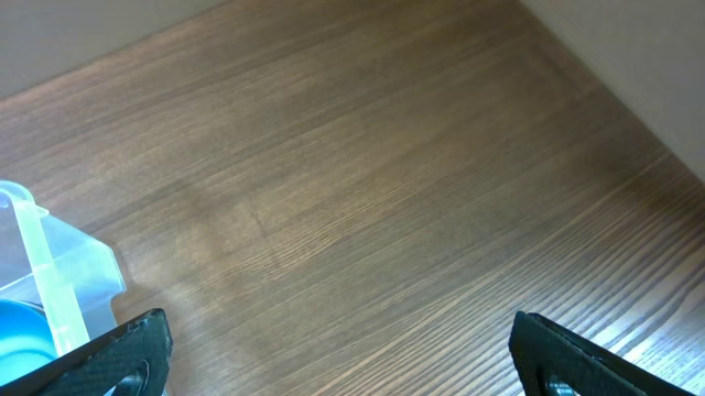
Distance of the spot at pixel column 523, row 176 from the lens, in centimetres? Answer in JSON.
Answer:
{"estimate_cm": 43}
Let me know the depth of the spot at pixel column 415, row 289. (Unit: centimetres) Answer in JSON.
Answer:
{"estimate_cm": 38}
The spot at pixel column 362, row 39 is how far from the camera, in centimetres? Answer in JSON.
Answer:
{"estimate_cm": 50}
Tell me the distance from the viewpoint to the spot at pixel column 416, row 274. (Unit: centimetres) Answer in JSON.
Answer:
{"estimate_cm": 39}
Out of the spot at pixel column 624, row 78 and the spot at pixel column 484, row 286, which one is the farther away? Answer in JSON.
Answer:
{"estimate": "spot at pixel column 624, row 78"}
